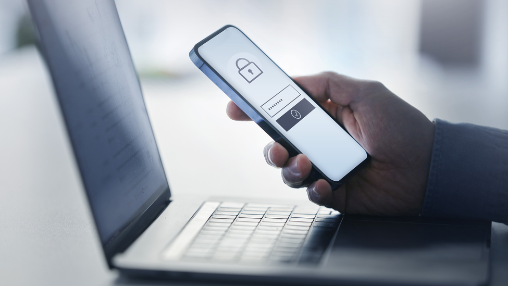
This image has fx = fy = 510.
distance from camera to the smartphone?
0.359 m

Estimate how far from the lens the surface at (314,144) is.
0.356 m

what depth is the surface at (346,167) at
0.352 m

